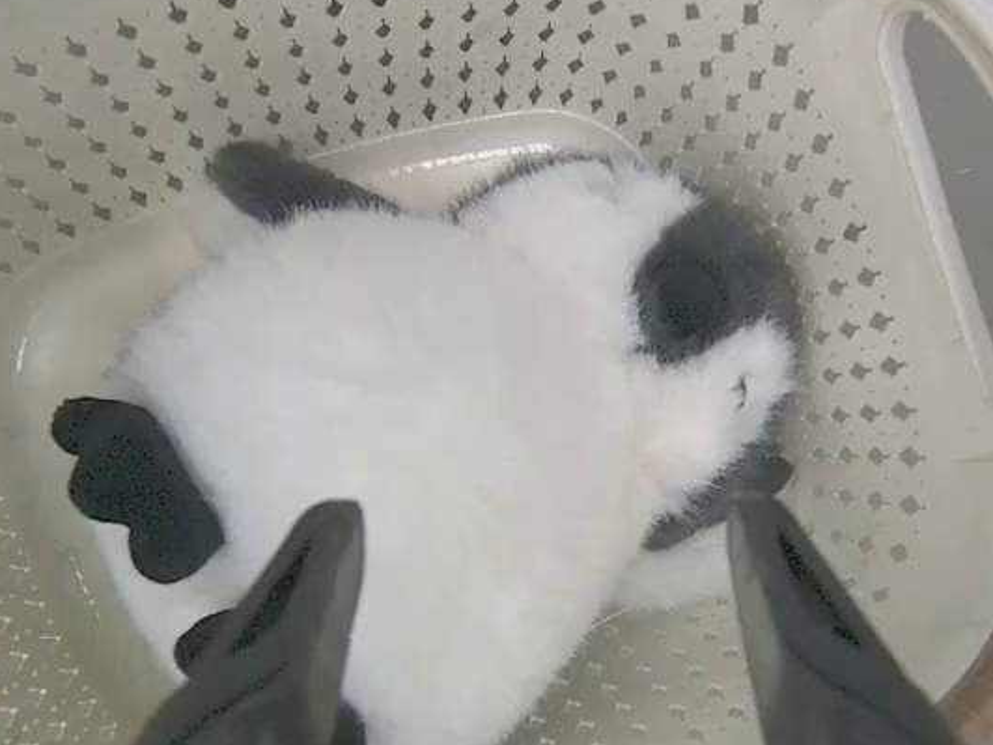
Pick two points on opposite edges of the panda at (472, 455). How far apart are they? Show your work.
Real size ≈ 18.4 cm
Endpoints: (204, 262), (681, 606)
Apparent size = √((681 - 204)² + (606 - 262)²) = 588 px
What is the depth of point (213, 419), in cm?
21.1
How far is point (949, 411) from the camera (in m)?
0.23
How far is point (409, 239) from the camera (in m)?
0.23
